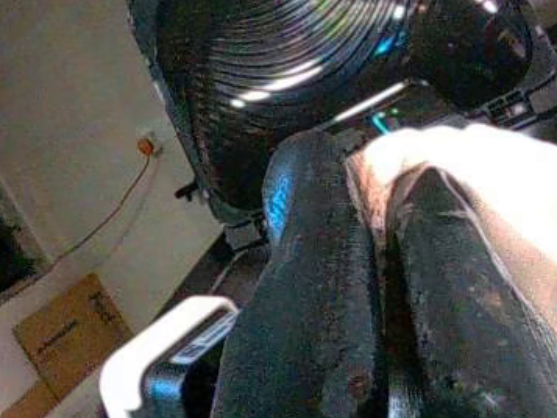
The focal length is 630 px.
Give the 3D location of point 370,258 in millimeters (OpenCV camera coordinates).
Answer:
(10, 5, 70)

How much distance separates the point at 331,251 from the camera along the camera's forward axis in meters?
0.07

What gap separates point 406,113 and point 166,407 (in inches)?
23.84

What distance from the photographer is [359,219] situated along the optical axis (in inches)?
2.93

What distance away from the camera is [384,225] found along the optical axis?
0.09 metres

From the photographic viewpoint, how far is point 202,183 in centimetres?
85.9

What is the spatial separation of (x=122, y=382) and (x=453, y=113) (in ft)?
1.99

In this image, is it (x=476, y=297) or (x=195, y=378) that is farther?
(x=195, y=378)

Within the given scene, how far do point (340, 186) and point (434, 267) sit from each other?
18 mm

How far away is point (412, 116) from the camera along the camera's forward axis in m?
0.72

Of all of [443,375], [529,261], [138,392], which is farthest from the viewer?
[138,392]

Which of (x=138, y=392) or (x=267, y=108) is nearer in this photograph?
(x=138, y=392)

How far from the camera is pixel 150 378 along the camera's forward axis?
0.17 metres

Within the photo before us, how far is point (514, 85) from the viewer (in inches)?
27.69

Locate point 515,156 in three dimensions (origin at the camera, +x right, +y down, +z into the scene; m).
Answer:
(0.037, -0.008, 0.095)

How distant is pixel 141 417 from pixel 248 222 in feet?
2.28

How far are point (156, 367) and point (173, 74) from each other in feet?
2.20

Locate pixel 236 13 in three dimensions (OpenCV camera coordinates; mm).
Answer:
(-51, -235, 746)

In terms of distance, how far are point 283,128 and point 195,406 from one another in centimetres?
62.5

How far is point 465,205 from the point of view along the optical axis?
76 millimetres

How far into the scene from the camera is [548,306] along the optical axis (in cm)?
8.5

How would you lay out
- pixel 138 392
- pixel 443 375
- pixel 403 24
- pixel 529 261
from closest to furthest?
1. pixel 443 375
2. pixel 529 261
3. pixel 138 392
4. pixel 403 24
